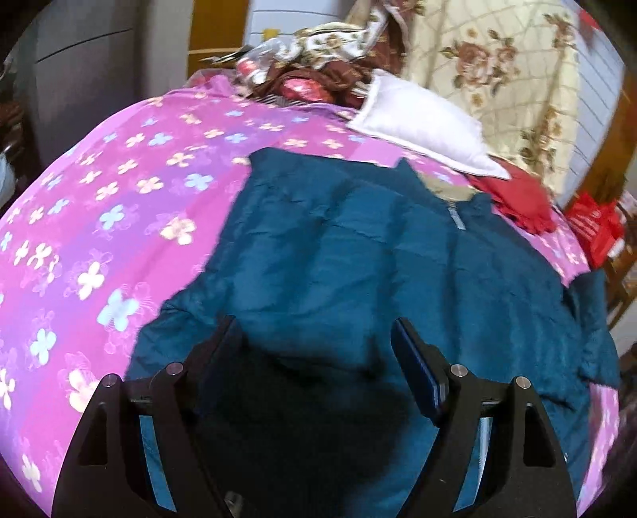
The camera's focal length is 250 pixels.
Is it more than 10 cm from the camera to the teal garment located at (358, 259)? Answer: Yes.
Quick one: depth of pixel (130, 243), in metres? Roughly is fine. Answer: 0.20
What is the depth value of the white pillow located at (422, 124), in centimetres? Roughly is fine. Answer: 51
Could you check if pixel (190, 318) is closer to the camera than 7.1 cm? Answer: No.
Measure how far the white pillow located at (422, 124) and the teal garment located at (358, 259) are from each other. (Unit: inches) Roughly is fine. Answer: 21
